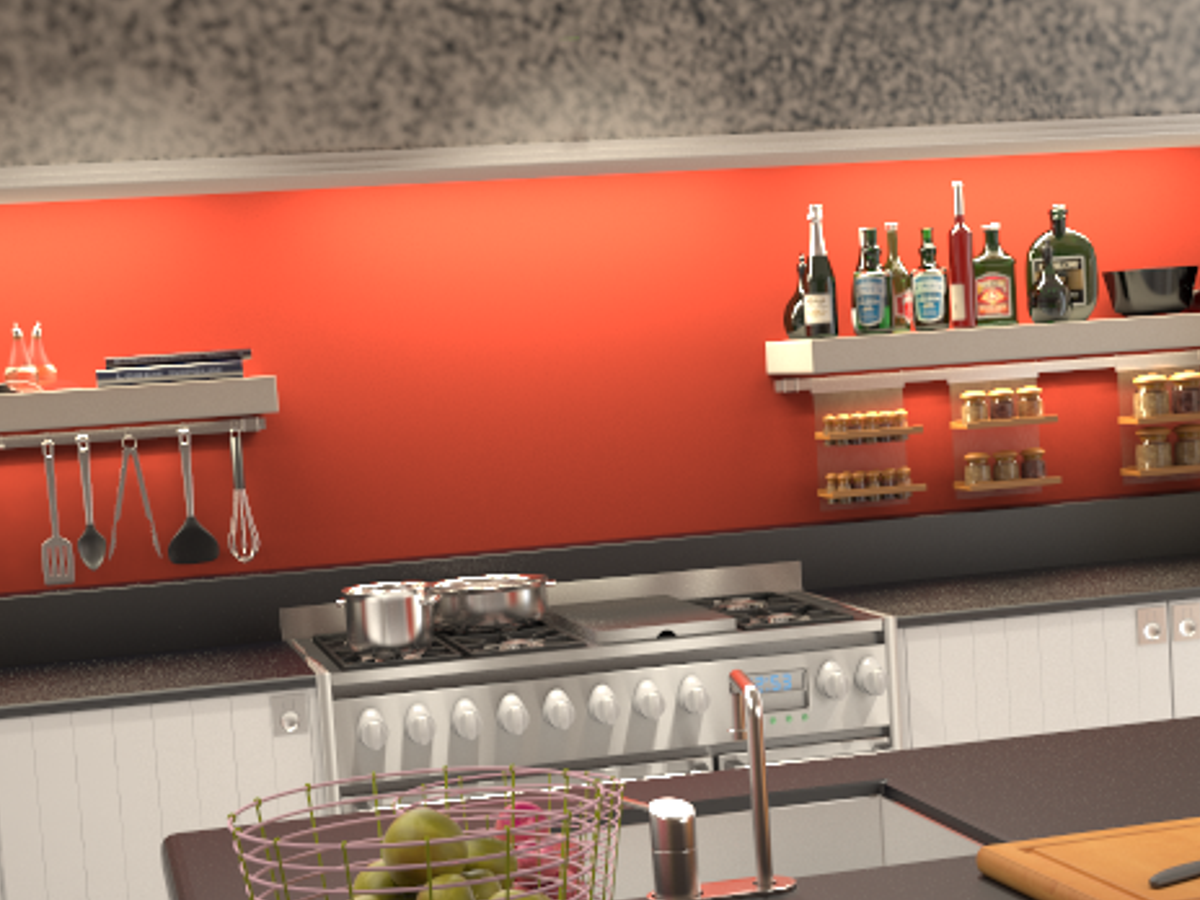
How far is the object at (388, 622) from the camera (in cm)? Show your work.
Edge pixels: (341, 604), (435, 604)
Real size ~ 20.9 cm
Size in the image = 435 - 341 = 94 px
Focal length ~ 2290 px
Depth = focal length * real size / size in the image = 2290 * 20.9 / 94 = 509.2 cm
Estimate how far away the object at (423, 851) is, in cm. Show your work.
Edge pixels: (381, 847), (466, 847)
Real size ~ 7.8 cm
Size in the image = 466 - 381 = 85 px
Depth = focal length * real size / size in the image = 2290 * 7.8 / 85 = 210.1 cm
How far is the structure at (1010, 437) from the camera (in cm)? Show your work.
Edge pixels: (1003, 366), (1003, 496)
Real size ~ 34.1 cm
Size in the image = 496 - 366 = 130 px
Depth = focal length * real size / size in the image = 2290 * 34.1 / 130 = 600.7 cm
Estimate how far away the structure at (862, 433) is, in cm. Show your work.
Edge pixels: (868, 374), (868, 505)
Real size ~ 33.8 cm
Size in the image = 505 - 374 = 131 px
Depth = focal length * real size / size in the image = 2290 * 33.8 / 131 = 590.9 cm
